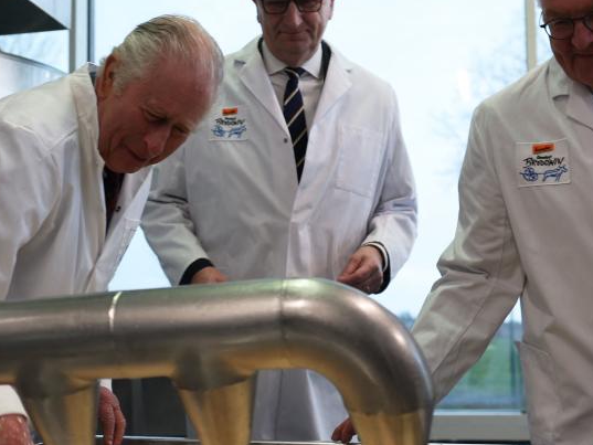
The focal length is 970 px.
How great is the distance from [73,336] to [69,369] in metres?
0.03

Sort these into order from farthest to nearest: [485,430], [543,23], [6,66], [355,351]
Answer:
[485,430], [6,66], [543,23], [355,351]

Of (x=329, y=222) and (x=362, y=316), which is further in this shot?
(x=329, y=222)

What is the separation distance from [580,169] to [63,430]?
106 cm

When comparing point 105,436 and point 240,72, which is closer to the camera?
point 105,436

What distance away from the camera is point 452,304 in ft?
5.52

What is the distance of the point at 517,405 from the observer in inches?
190

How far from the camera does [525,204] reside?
63.4 inches

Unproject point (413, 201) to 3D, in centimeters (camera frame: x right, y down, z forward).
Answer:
(28, -5, 232)

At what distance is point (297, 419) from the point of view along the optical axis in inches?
80.6

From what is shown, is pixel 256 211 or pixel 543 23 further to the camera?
pixel 256 211

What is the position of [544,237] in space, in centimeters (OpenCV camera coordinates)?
(40, 3, 159)

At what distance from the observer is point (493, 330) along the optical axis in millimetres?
1670

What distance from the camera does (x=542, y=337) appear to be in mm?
1591

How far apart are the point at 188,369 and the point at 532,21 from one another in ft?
14.6

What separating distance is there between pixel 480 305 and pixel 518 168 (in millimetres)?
240

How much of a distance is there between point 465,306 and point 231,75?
0.99 m

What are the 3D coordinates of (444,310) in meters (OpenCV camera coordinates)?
(0.25, 0.15, 1.67)

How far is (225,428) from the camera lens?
2.51 feet

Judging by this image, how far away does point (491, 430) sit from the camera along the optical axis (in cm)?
475

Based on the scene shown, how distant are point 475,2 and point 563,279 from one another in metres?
3.54

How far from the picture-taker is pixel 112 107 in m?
1.37

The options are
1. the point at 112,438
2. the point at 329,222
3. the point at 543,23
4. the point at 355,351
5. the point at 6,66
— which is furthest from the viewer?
the point at 6,66
